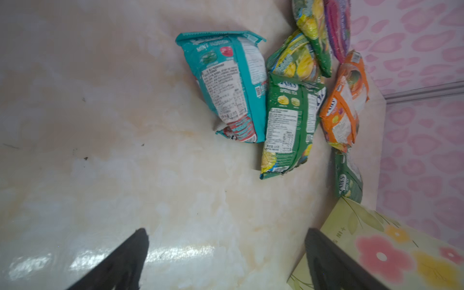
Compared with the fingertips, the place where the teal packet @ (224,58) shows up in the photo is higher.
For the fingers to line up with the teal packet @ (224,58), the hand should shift 0.2 cm to the left.
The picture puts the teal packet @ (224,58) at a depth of 17.9 cm.
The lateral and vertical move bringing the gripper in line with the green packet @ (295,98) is 10.3 cm to the right and 3.6 cm up.
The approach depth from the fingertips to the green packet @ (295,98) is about 18.3 cm.
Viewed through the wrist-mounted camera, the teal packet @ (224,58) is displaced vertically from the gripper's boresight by 8.6 cm up.
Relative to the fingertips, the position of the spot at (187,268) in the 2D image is lower.
